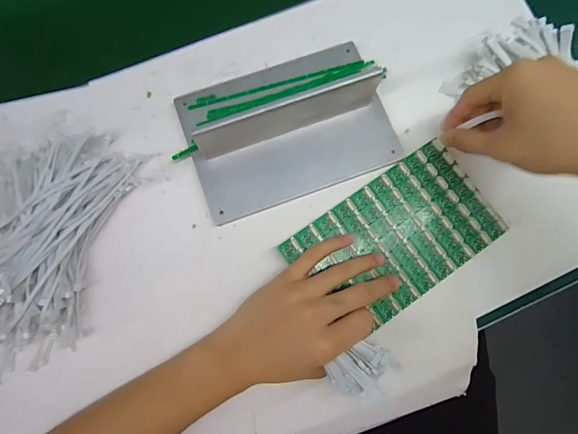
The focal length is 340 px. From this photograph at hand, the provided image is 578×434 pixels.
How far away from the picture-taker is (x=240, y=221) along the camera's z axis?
333 millimetres

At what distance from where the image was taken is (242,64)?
1.204 feet

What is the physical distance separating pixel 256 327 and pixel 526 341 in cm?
107.9

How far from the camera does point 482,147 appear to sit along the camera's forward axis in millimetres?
281

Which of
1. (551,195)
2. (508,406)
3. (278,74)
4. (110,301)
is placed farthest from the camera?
(508,406)

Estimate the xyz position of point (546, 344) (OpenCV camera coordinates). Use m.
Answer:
(0.749, 0.369, 0.988)

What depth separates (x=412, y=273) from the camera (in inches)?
12.36

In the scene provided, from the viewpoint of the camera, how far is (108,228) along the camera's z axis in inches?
12.71

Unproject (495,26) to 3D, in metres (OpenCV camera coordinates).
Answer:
(0.221, -0.204, 0.364)

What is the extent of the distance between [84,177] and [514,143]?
368 mm

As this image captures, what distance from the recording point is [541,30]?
0.356 meters

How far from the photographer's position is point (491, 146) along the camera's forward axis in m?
0.275

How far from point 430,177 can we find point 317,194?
0.111 m

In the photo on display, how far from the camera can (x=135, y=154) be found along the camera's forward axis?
0.336 m

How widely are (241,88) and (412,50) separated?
0.199 meters

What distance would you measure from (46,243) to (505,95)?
395 mm

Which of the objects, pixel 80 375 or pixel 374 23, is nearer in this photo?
pixel 80 375

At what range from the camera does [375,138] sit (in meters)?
0.341

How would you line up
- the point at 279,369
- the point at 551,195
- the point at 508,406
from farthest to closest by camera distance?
1. the point at 508,406
2. the point at 551,195
3. the point at 279,369

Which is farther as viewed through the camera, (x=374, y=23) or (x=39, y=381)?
(x=374, y=23)

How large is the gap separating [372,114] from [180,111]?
0.639 ft

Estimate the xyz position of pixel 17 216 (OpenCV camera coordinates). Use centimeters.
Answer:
(-24.3, 0.0, 30.5)

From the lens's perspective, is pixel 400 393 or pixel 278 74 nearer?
pixel 400 393
